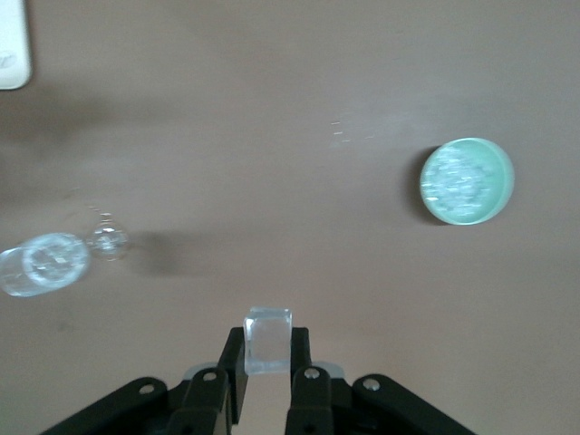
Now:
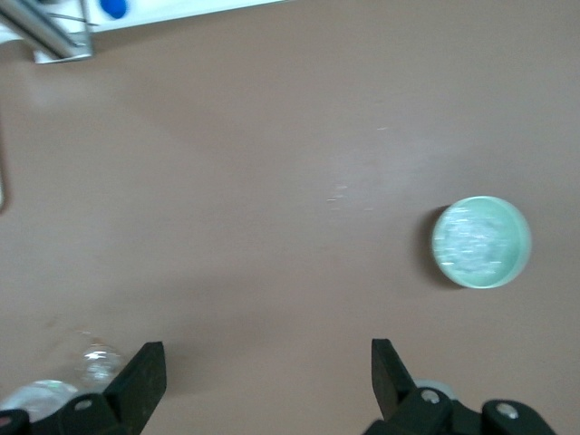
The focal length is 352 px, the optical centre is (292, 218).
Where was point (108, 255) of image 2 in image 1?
[123, 142]
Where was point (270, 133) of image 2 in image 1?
[288, 48]
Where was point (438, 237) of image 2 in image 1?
[428, 173]
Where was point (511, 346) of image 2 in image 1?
[474, 284]
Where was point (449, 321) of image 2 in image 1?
[423, 252]
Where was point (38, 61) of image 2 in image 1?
out of view
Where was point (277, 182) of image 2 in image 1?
[287, 97]
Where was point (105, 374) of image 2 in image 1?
[111, 247]
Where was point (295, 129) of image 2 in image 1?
[313, 47]
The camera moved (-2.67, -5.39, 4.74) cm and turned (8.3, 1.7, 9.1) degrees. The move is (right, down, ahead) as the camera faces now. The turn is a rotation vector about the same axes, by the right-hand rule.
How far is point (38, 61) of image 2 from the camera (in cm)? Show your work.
In image 1: out of view, so can't triangulate
Depth ≈ 54.9 cm
